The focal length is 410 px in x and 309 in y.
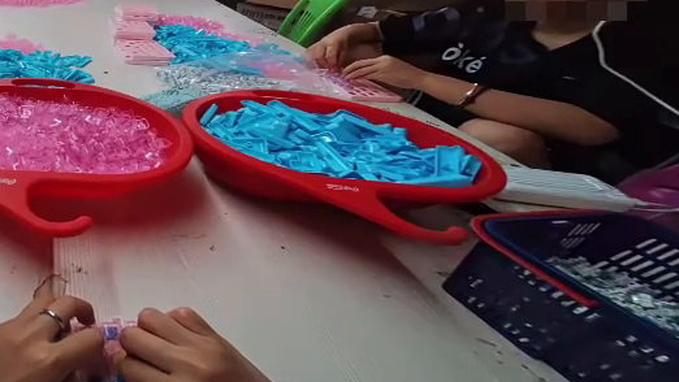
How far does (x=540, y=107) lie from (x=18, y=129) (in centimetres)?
89.1

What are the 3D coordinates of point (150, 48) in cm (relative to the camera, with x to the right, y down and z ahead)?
(-31.6, -41.3, 90.5)

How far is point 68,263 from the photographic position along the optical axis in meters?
0.369

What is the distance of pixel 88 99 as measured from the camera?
0.494 m

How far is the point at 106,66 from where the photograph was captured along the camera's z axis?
2.637ft

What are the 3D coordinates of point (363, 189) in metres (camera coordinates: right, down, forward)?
(0.027, 0.000, 0.512)

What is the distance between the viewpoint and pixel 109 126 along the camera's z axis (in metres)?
0.485

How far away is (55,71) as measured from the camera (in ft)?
2.085

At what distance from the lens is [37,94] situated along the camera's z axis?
1.474ft

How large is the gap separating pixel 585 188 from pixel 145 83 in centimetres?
62.2

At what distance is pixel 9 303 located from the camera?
307 mm

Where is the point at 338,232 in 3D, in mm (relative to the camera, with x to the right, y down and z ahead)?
(6, 66, 611)

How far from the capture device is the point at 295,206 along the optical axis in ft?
2.051

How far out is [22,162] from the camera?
1.166 feet
